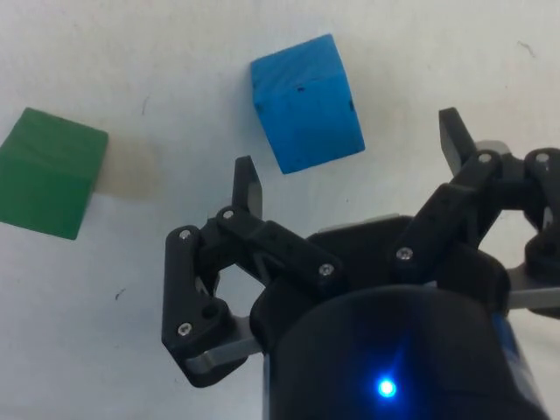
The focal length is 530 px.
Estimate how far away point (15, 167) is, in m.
0.289
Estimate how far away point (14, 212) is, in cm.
30.8
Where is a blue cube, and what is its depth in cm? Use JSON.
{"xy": [306, 102], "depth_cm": 27.3}
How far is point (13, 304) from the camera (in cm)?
43.1
